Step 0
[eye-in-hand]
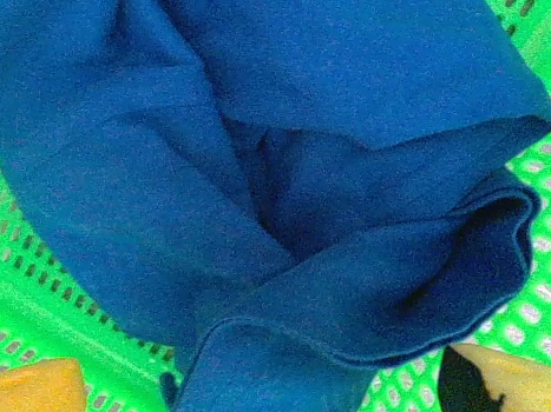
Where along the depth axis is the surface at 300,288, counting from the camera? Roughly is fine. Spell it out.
Five inches.
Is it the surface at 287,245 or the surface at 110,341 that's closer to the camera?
The surface at 287,245.
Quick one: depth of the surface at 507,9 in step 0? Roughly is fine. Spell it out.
Seven inches.
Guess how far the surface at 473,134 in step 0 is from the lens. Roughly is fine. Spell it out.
Six inches.
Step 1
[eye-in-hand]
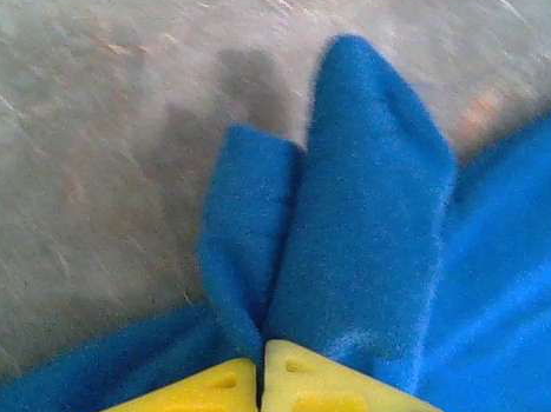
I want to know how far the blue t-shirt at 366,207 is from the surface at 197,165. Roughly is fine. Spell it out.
Two inches.
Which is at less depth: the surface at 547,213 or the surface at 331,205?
The surface at 331,205.
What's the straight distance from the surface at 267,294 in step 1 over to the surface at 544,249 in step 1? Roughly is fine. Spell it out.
Five inches.
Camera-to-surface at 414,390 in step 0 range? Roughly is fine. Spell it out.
Six inches.
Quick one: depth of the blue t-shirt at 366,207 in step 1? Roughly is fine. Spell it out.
Four inches.
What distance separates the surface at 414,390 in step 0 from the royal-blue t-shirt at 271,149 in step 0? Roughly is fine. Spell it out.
Four inches.
